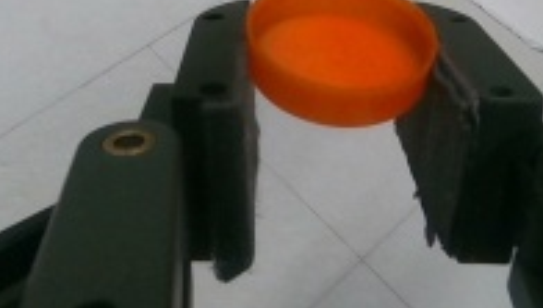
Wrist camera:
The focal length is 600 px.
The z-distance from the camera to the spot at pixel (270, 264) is 15cm.
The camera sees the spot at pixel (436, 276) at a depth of 15cm.
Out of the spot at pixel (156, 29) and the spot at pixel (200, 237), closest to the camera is the spot at pixel (200, 237).
